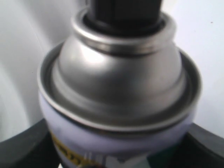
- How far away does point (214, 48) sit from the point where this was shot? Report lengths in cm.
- Around 15.3cm
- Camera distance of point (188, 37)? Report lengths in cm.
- Around 17.9cm
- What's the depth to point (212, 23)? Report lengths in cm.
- Around 15.8cm
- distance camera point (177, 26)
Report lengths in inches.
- Around 7.6in
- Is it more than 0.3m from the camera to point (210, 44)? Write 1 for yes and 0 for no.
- 0
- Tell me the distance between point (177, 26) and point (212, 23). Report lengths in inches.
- Around 1.6in
